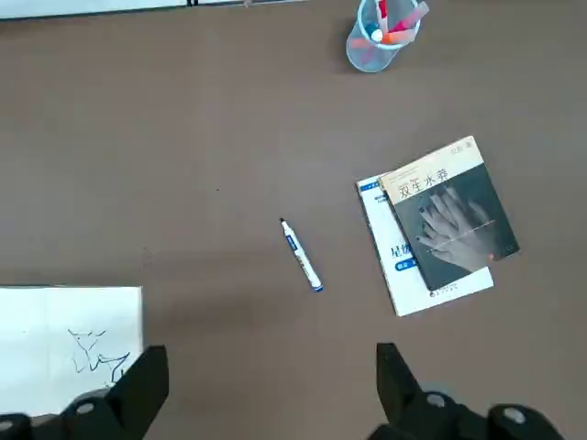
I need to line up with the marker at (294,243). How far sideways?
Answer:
right 0.7 centimetres
